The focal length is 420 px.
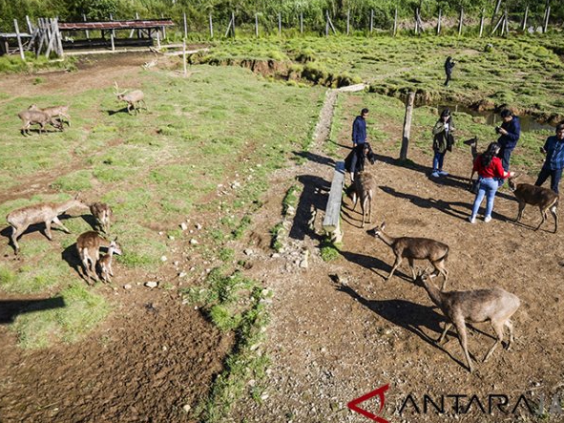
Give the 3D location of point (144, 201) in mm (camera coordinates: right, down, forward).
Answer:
(-3977, -276, 12397)

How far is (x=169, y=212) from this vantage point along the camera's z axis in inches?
473

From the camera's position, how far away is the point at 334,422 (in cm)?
622

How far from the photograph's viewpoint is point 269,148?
669 inches

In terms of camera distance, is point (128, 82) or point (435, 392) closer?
point (435, 392)

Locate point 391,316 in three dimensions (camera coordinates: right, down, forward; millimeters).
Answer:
(2149, 2051, 8188)

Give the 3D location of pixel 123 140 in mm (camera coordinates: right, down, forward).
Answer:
(-6395, -2855, 17348)

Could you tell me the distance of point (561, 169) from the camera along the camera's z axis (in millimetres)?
11522

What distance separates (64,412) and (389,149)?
576 inches

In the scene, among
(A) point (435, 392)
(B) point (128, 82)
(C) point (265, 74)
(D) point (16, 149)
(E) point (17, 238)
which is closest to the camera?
(A) point (435, 392)

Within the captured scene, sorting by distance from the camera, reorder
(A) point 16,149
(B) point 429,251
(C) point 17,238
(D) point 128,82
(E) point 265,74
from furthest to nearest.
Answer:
(E) point 265,74 → (D) point 128,82 → (A) point 16,149 → (C) point 17,238 → (B) point 429,251

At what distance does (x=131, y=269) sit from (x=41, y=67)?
95.1ft

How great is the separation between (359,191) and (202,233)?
4356mm

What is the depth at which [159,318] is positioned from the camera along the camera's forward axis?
27.1 feet

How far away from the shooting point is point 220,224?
1161cm

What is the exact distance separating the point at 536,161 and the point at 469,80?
19.4 meters

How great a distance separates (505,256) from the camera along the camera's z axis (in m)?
9.96

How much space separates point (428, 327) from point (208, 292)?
14.7ft

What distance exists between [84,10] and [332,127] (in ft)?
149

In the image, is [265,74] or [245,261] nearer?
[245,261]

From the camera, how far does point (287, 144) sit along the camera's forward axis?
17.6 metres

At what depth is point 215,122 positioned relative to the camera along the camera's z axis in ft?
65.2

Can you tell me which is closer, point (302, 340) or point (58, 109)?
point (302, 340)
